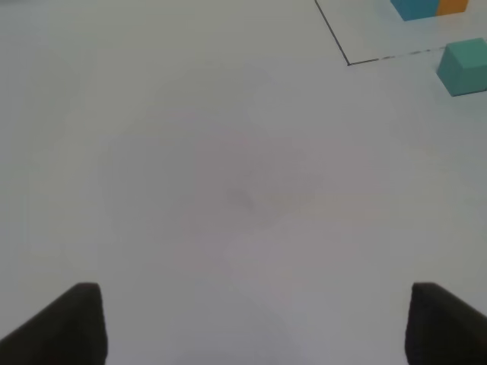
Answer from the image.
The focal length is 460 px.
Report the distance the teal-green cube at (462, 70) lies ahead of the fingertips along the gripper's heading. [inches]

14.6

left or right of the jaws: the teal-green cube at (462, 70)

right

